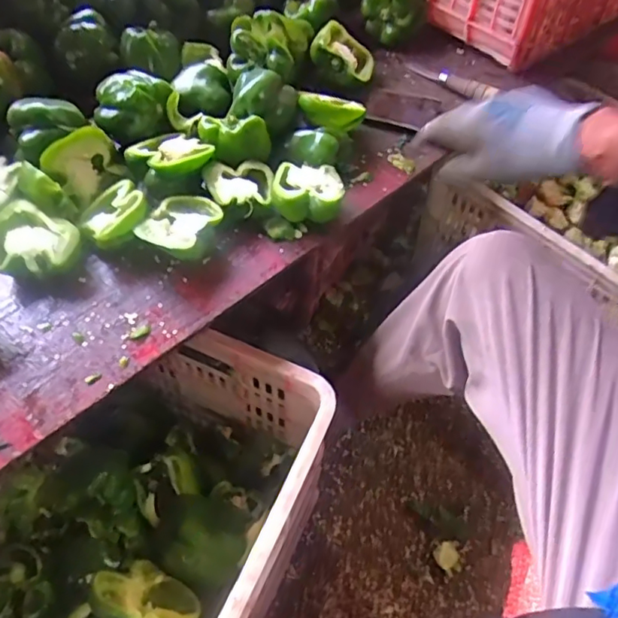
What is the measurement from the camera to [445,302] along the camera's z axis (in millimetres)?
596

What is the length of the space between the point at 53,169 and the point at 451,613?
736mm

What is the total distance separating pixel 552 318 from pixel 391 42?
0.553 metres

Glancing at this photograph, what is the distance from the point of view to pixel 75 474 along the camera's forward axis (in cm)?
70.2

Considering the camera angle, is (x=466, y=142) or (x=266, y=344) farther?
(x=266, y=344)

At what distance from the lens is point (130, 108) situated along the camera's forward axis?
703 mm

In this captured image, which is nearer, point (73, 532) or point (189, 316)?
point (189, 316)

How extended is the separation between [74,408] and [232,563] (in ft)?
0.833

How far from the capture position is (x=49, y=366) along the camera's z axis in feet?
1.811

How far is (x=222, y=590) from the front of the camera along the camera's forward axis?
62.6cm

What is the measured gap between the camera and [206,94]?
75.2 cm

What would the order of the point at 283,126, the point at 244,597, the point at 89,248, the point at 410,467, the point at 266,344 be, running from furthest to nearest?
the point at 266,344, the point at 410,467, the point at 283,126, the point at 89,248, the point at 244,597

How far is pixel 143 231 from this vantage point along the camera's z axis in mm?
612

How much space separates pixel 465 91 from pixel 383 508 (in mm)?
615

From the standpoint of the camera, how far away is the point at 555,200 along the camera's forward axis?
869mm

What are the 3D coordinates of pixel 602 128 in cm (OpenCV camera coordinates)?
(23.9, -14.7, 46.4)

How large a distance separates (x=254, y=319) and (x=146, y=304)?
0.422 m

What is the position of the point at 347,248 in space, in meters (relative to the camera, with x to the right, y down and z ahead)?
(0.068, -0.107, 1.004)

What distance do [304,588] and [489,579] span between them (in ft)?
0.824

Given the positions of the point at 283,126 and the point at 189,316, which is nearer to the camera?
the point at 189,316

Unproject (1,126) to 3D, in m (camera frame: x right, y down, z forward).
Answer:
(-0.371, -0.220, 0.685)

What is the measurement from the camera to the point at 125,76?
2.336 feet

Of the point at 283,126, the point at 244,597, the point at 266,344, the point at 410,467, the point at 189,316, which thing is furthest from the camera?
the point at 266,344
